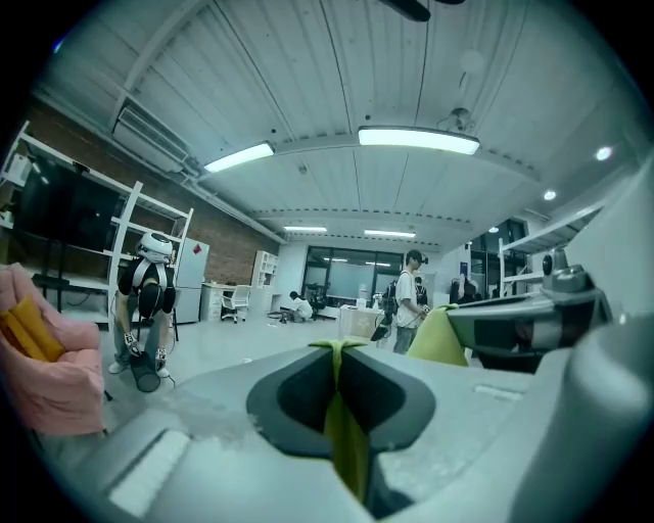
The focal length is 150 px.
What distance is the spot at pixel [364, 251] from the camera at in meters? about 4.80 metres
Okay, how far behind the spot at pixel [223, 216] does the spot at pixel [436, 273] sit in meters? about 0.86 metres
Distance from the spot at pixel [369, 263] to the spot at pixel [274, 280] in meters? about 3.19 metres
